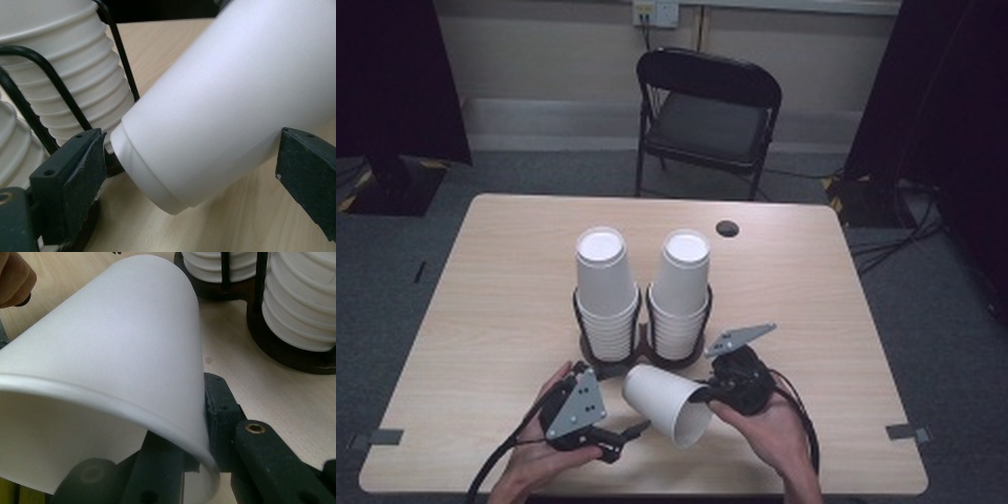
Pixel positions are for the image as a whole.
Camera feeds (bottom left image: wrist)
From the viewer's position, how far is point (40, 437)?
0.093 m

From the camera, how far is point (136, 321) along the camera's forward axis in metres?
0.068

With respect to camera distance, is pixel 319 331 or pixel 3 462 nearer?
pixel 3 462

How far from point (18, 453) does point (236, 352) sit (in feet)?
0.524

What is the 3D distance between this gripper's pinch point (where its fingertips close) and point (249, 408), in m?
0.076

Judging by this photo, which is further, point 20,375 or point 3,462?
point 3,462

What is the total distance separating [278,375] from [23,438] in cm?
16.5

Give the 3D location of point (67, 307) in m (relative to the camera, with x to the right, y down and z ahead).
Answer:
(-0.032, -0.022, 0.073)

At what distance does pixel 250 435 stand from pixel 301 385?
13.2cm

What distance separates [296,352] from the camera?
16.3 centimetres

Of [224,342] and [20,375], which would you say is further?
[224,342]

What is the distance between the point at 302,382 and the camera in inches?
6.52

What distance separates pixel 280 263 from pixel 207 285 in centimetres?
8.7

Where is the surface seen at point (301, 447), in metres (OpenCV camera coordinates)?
(0.091, 0.047, 0.150)

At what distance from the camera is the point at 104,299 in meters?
0.073

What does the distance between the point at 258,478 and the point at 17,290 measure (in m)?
0.199

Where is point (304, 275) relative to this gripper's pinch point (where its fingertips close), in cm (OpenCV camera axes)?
(5.8, -6.0, 0.3)

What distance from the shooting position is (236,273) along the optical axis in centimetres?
19.1

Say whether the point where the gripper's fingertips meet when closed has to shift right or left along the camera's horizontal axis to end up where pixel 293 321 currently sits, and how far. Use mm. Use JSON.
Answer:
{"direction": "right", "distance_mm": 68}

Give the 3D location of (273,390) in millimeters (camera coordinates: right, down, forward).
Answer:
(80, 9, 169)

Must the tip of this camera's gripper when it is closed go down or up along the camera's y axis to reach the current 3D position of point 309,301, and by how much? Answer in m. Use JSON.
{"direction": "up", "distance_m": 0.049}

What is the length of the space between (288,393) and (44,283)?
29.9cm

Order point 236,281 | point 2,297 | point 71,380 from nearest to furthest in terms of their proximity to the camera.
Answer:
point 71,380 → point 2,297 → point 236,281

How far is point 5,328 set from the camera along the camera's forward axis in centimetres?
27.2

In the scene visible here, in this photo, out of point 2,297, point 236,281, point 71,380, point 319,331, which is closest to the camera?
point 71,380

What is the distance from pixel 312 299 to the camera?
12.1cm

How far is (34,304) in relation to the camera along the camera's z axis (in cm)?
27.4
